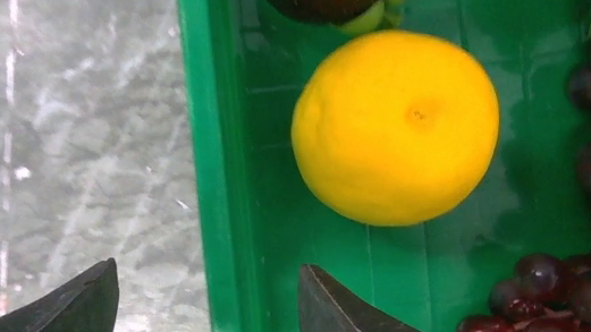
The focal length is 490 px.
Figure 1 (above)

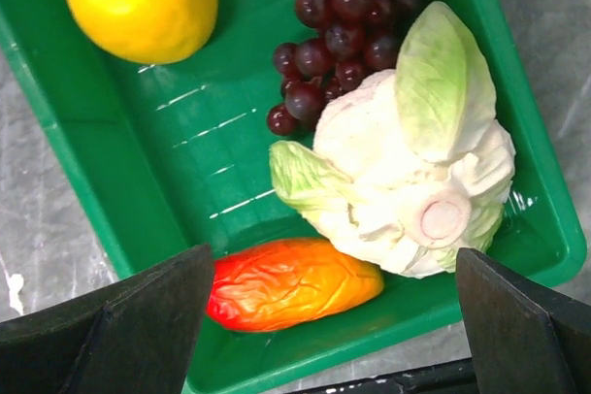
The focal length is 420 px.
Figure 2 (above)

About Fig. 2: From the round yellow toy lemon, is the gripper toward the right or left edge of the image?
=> right
